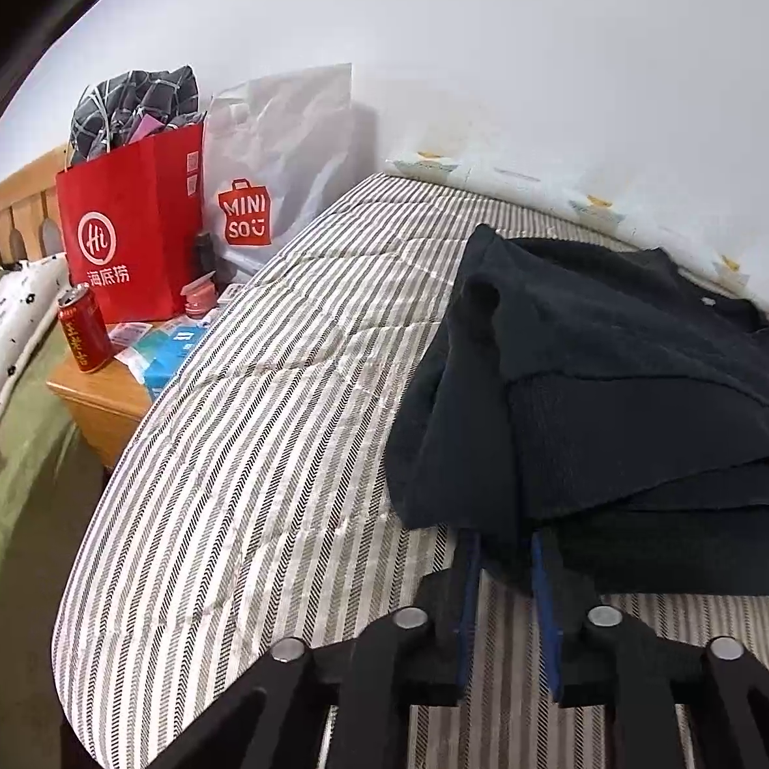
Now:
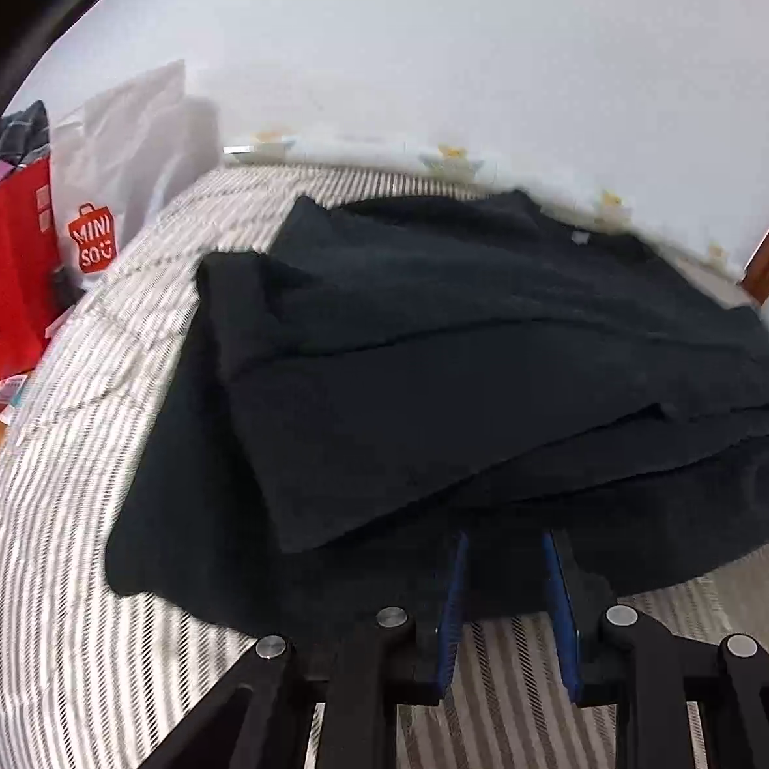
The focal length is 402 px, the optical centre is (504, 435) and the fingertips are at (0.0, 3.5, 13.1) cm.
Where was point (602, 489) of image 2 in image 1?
[732, 515]
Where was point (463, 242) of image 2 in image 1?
[625, 294]
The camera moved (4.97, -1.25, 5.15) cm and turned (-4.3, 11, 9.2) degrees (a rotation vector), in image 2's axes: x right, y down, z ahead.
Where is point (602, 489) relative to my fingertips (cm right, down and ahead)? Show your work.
In image 1: (732, 515)
Lens distortion: too large to triangulate
Depth ~ 17.0 cm
Right of the camera ~ 4.3 cm
Down from the camera ~ 2.3 cm
From the fingertips = (right, down, depth) - fingertips = (4.3, 2.3, 17.0) - (0.0, 3.5, 13.1) = (4.3, -1.2, 3.9) cm
If I closed now, would that point be between the fingertips? no
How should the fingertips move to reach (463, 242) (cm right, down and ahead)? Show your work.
In image 1: (625, 294)
Lens distortion: too large to triangulate
Depth ~ 28.7 cm
Right of the camera ~ -3.2 cm
Down from the camera ~ -15.2 cm
From the fingertips = (right, down, depth) - fingertips = (-3.2, -15.2, 28.7) - (0.0, 3.5, 13.1) = (-3.2, -18.7, 15.6) cm
If I closed now, would that point be between the fingertips? no
